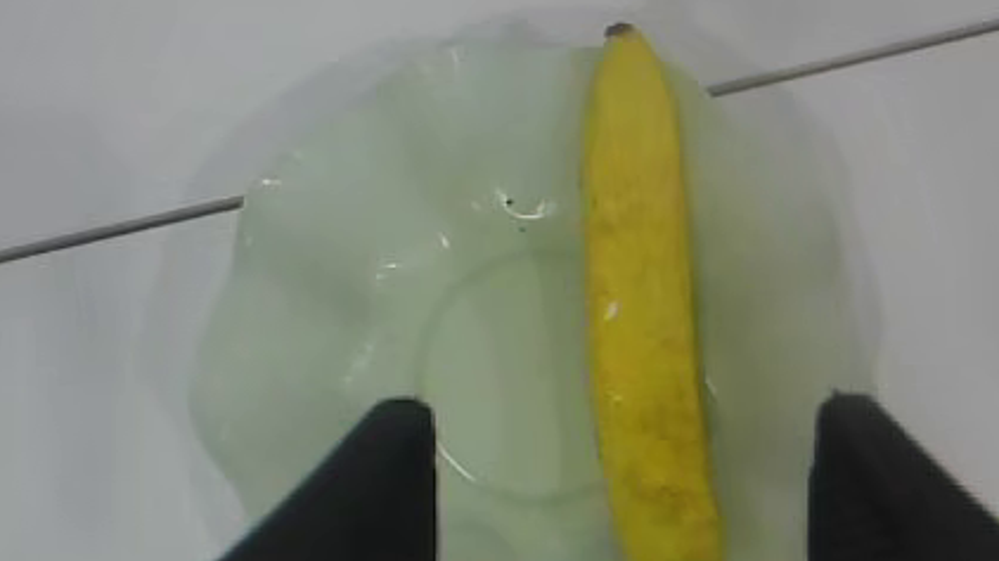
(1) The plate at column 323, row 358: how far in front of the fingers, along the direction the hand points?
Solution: 0.25 m
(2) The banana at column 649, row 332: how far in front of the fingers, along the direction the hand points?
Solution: 0.25 m
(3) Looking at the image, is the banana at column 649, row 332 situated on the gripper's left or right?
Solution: right
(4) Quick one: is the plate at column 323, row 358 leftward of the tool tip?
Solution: yes
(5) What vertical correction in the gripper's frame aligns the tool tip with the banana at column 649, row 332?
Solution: down 0.12 m
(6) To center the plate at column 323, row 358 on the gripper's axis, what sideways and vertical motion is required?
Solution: left 0.10 m / down 0.13 m
